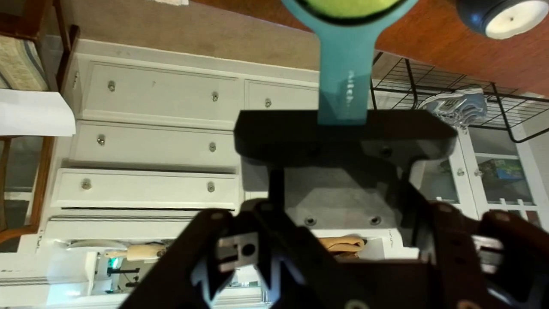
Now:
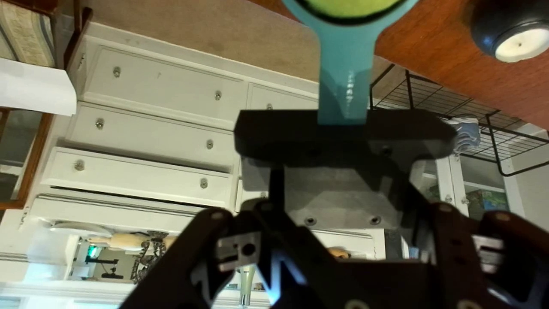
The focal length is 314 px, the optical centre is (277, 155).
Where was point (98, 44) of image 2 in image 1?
[89, 60]
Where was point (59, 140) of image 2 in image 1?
[64, 161]
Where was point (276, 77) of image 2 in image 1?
[272, 71]
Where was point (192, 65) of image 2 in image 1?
[185, 69]
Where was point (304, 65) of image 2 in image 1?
[298, 55]
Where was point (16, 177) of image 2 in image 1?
[27, 202]
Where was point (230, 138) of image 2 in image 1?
[232, 138]
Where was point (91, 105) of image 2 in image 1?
[90, 122]
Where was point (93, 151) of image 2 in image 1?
[98, 168]
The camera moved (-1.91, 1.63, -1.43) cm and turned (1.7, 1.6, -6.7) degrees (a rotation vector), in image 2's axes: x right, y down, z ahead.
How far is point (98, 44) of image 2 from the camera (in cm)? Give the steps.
Match in image 1: (89, 60)
Lens distortion: small
Without the rotation = (89, 60) rotated by (-1.7, -1.6, 6.7) degrees = (91, 47)
Disparity in x = 91 - 98 = -7 px, too small to triangulate
Depth by eye ≈ 135.3 cm
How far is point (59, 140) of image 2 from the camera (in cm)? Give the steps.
Match in image 1: (64, 161)
Lens distortion: small
Without the rotation = (64, 161) rotated by (-1.7, -1.6, 6.7) degrees = (51, 145)
Disparity in x = 51 - 59 = -8 px, too small to triangulate
Depth by eye ≈ 116.1 cm
